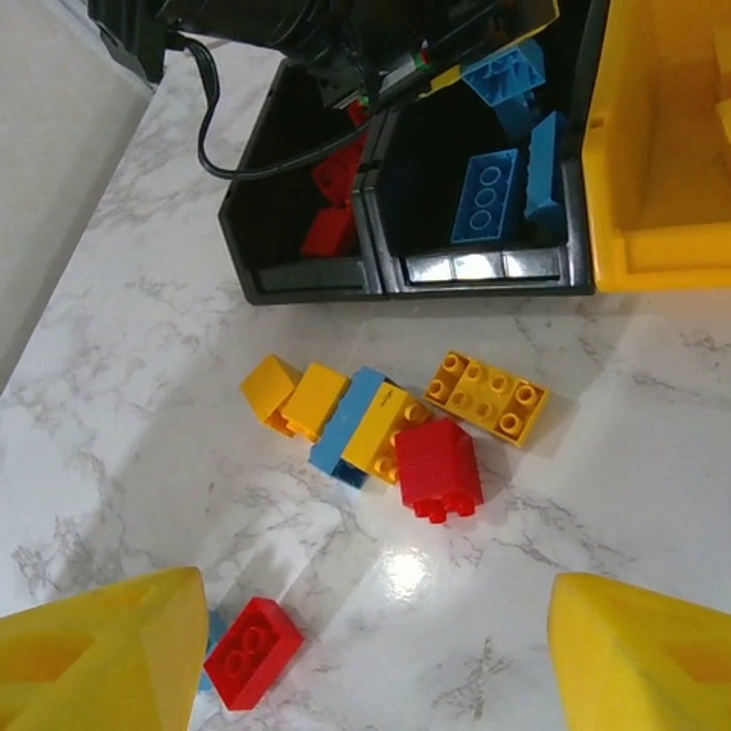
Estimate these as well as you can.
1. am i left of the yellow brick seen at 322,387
No
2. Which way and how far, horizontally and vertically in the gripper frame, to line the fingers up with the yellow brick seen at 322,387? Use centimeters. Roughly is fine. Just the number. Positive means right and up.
-3, -9
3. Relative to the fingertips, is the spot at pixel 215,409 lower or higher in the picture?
Higher
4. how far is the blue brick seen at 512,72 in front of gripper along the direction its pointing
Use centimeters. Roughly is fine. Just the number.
30
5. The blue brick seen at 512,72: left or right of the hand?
right
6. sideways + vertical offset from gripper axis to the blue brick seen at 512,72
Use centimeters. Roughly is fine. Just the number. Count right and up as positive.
7, 8
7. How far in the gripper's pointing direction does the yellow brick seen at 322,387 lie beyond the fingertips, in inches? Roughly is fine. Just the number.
10
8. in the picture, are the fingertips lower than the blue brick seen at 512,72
Yes
